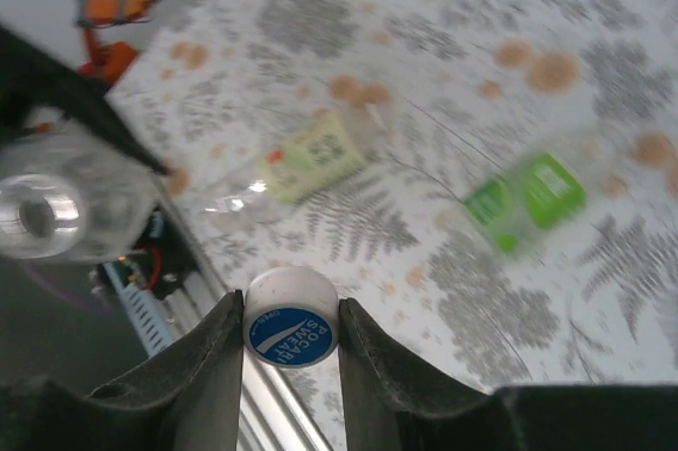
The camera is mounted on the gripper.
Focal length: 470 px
What camera-frame translation would place the yellow-green label seen at (320, 152) exactly where the bright green label seen at (523, 199) is (left/right, up/down, forward/back)? Give it in centimeters.
Answer:
14.9 cm to the right; 5.6 cm down; 10.1 cm back
As seen in the frame, should the yellow-green label seen at (320, 152) be carried up or down to reach the white bottle cap seen at (290, 331)?
Answer:
down
What depth direction, closer to the camera or farther from it, takes the yellow-green label seen at (320, 152) to the white bottle cap seen at (290, 331)?
Answer:
closer
In the picture, is the white bottle cap seen at (290, 331) further left or further right than the bright green label seen at (523, 199)?
Answer:
left
Is the yellow-green label seen at (320, 152) too wide to go between the gripper's fingers at their full opening of 3 cm? (yes/no)
Answer:
yes
